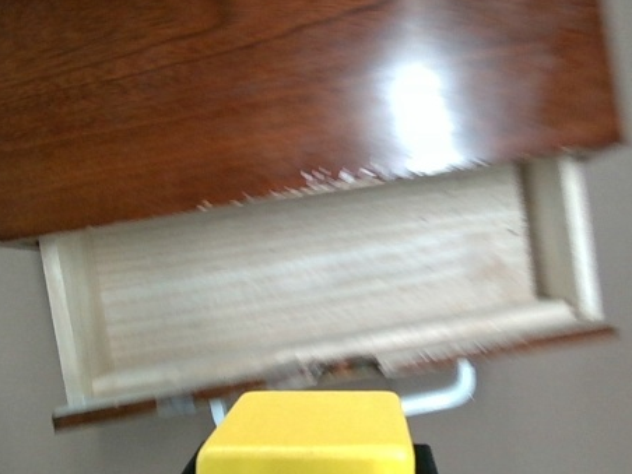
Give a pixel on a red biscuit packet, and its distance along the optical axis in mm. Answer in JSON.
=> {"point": null, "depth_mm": null}
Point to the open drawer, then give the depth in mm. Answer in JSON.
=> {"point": [322, 290], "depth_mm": 380}
